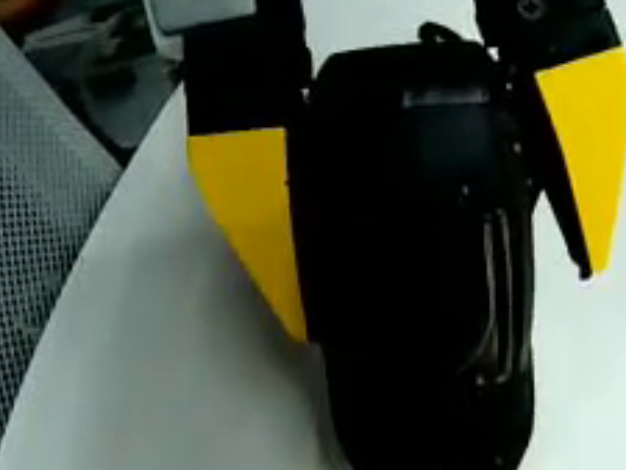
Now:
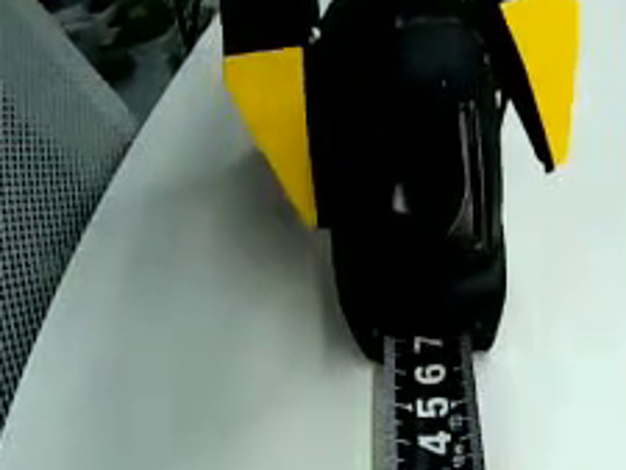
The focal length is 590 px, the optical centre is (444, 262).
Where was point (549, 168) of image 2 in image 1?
[586, 273]
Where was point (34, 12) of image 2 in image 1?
[4, 48]
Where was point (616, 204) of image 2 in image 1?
out of view
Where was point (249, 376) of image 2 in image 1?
out of view
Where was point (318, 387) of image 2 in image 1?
out of view
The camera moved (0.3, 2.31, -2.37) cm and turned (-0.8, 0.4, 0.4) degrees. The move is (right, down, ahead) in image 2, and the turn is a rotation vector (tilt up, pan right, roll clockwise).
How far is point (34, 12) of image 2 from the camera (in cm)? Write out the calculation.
Same point in image 1: (4, 48)
Lens distortion: too large to triangulate
Estimated depth ≈ 23.5 cm
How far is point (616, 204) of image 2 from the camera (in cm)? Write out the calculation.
Same point in image 1: out of view, so can't triangulate
Estimated depth ≈ 21.1 cm
